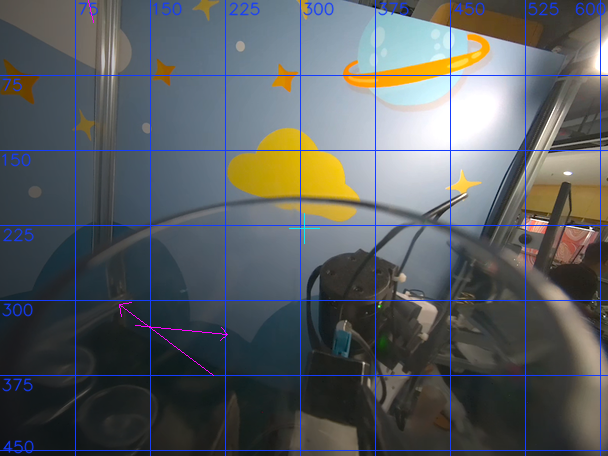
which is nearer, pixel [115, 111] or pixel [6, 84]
pixel [6, 84]

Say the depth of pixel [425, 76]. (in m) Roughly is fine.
approx. 0.62 m

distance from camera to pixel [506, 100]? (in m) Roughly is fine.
approx. 0.62 m

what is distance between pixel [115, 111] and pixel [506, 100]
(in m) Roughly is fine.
approx. 0.94 m

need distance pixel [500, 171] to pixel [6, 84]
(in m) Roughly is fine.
approx. 1.02 m

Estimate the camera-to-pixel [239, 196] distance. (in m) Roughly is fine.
approx. 0.69 m

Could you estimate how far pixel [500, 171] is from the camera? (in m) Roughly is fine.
approx. 0.64 m

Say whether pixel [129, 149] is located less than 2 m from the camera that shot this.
yes

